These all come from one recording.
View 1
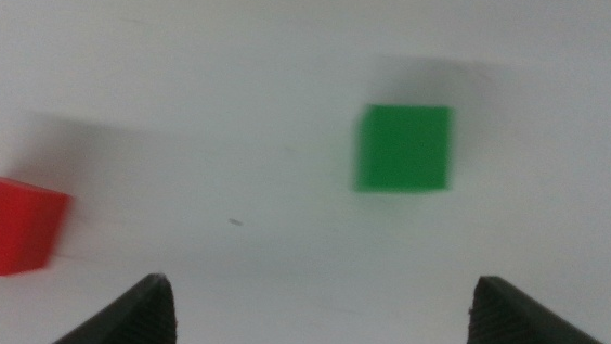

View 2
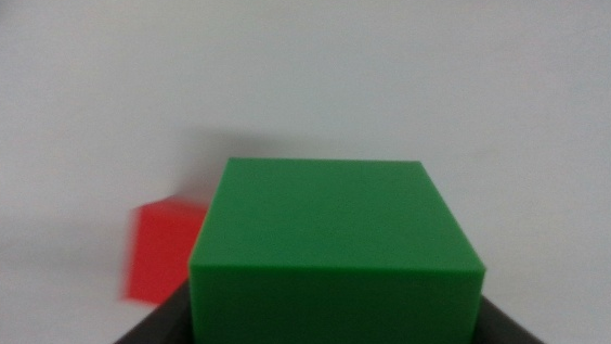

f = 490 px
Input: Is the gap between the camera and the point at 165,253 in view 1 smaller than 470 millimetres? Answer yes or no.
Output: yes
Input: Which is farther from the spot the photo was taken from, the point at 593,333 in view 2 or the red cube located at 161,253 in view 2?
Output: The point at 593,333 in view 2 is further away.
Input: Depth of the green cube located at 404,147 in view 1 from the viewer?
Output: Roughly 295 millimetres from the viewpoint.
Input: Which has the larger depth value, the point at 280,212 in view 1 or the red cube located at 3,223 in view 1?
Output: I think the point at 280,212 in view 1.
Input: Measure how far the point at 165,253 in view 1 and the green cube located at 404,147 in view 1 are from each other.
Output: Estimated: 171 millimetres.
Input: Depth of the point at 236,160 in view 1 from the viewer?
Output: 334 millimetres from the camera.
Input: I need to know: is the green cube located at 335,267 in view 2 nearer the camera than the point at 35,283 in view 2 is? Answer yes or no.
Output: yes
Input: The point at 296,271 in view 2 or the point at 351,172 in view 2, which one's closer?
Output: Looks like the point at 296,271 in view 2.
